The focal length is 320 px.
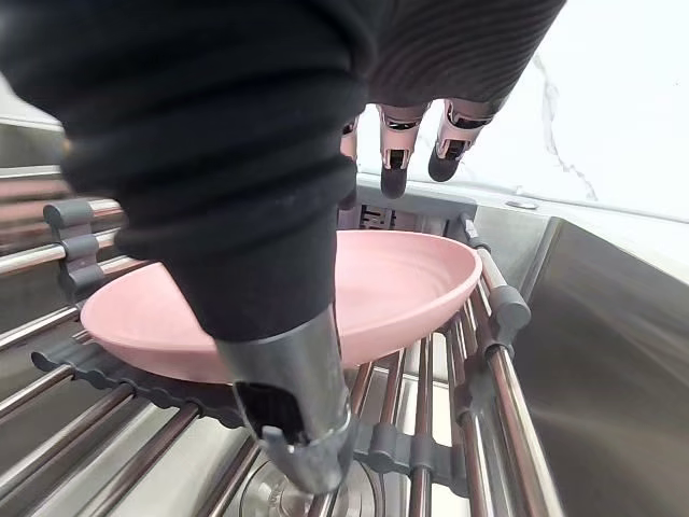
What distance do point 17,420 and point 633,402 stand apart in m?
0.260

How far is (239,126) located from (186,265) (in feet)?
0.076

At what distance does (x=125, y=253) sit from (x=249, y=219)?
2.5cm

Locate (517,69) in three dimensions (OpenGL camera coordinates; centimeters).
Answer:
(4.1, 4.6, -7.4)

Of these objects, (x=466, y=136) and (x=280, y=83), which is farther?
(x=466, y=136)

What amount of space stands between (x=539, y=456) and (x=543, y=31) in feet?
0.276

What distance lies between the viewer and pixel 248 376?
2.56 inches

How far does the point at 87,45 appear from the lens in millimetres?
34

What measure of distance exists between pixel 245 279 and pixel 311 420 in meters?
0.039

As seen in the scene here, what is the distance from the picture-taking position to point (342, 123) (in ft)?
0.173

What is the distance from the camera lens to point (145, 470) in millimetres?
126

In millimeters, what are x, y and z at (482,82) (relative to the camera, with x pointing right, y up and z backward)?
(35, 45, -77)

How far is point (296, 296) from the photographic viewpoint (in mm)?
57

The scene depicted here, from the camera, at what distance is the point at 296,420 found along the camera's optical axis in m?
0.071

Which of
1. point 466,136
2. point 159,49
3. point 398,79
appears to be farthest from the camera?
point 466,136

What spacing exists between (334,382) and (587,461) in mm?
160

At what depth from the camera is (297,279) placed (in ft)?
0.183

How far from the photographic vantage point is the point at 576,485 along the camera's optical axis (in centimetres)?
15.5

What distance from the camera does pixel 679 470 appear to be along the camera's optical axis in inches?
4.62

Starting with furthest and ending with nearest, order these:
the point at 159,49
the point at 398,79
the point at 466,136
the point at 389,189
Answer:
the point at 389,189, the point at 466,136, the point at 398,79, the point at 159,49

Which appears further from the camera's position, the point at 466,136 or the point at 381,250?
the point at 381,250

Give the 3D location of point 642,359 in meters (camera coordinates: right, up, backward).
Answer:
(0.141, -0.040, -0.149)

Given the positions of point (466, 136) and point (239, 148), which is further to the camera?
point (466, 136)
